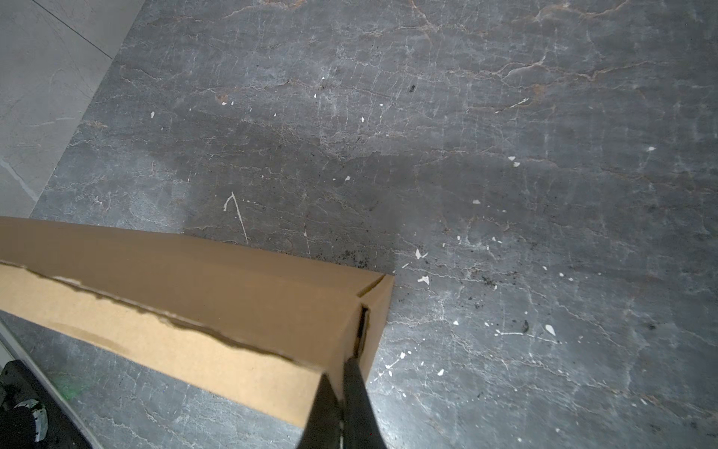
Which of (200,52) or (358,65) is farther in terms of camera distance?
(200,52)

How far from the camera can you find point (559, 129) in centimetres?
24.6

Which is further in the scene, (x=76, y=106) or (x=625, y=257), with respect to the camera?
(x=76, y=106)

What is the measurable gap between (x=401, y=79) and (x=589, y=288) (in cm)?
26.9

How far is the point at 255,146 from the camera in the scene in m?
0.332

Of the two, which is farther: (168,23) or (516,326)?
(168,23)

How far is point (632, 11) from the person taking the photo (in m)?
0.248

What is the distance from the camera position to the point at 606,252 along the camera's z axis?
22.2 centimetres

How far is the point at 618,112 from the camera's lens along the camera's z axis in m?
0.237

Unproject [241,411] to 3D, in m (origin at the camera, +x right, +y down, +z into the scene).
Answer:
(-0.112, 0.192, 0.278)

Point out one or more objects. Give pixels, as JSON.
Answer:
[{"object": "box", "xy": [193, 295]}]

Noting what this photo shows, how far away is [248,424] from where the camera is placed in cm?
27.4

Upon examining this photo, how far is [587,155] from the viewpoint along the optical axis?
237 millimetres

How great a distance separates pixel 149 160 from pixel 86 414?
0.329 meters

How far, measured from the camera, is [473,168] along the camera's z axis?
260 mm

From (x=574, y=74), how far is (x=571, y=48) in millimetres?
27

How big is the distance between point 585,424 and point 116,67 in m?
0.747

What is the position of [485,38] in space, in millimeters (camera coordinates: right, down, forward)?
(158, -194, 279)
